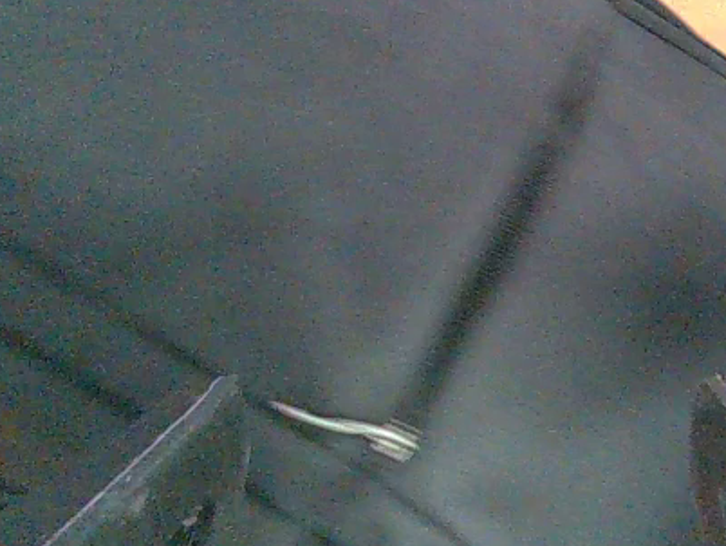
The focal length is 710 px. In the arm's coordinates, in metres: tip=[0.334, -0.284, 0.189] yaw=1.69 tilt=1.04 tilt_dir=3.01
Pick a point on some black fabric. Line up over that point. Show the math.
Black fabric: at (241, 56)
Going straight down, the gripper lands at: (327, 498)
Offset right in the image ≈ -0.039 m
Offset up in the image ≈ 0.115 m
Image right, in the arm's axes = (cos(yaw), sin(yaw)) = (cos(1.69), sin(1.69)) = (-0.119, 0.993)
Image up, in the arm's axes = (-sin(yaw), cos(yaw)) = (-0.993, -0.119)
Move = offset right × image right + offset up × image up = -0.039 × (-0.119, 0.993) + 0.115 × (-0.993, -0.119) = (-0.110, -0.052) m
Target = tip + move = (0.334, -0.284) + (-0.110, -0.052) = (0.224, -0.336) m
Length of the move = √((-0.110)² + (-0.052)²) = 0.122 m
Lined up before moving (within 0.02 m)? 0.122 ≥ 0.02, so no
